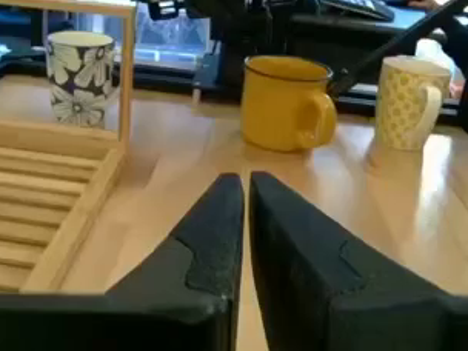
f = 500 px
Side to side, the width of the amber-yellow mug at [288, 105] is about 11.0 cm.
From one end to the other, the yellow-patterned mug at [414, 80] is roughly 12.1 cm.
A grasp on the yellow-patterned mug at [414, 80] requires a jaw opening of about 7.7 cm.
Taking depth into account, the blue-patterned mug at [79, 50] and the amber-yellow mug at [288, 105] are 25.7 cm apart.
